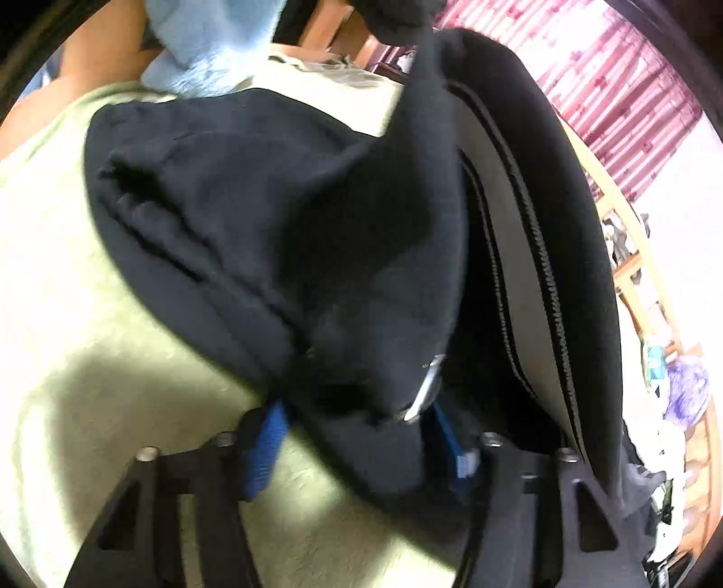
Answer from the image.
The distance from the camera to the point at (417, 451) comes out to 8.7 cm.
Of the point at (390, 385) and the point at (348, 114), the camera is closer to the point at (390, 385).
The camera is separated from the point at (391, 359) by 7.8 cm.
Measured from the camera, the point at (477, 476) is 6.4 cm away.
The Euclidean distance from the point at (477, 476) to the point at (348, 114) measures 35.8 cm.
